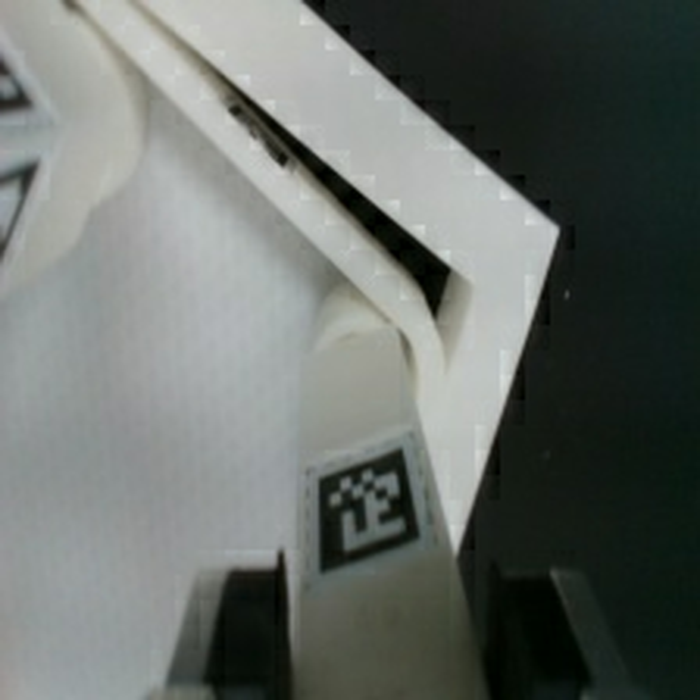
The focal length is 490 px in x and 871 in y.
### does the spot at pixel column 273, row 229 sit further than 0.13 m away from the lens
Yes.

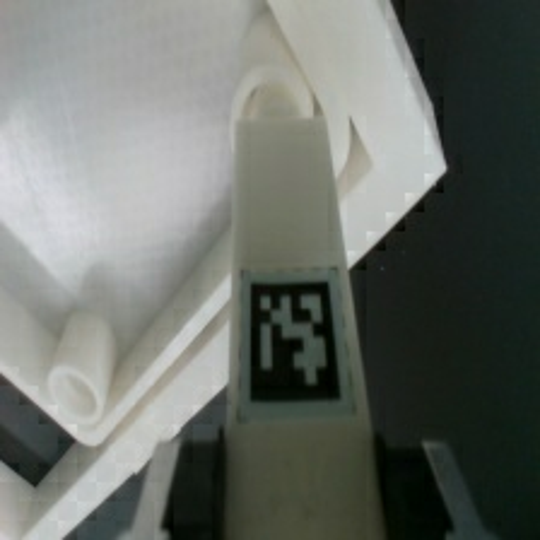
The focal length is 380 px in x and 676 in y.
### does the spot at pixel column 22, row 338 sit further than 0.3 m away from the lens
No.

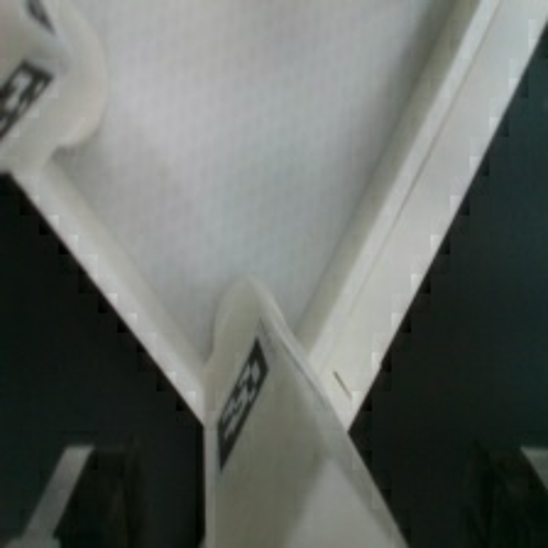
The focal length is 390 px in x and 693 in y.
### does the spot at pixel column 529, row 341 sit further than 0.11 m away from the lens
Yes.

